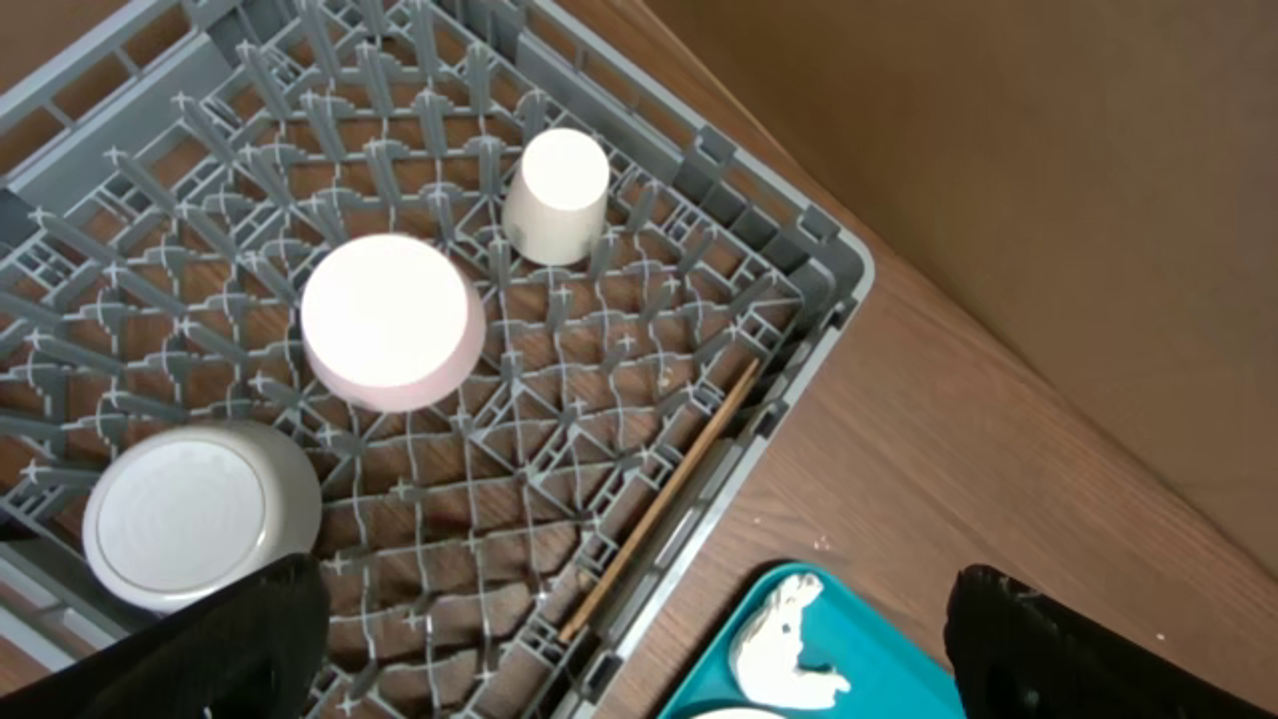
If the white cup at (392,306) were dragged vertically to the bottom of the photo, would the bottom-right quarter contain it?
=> no
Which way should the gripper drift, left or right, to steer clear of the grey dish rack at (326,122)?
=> right
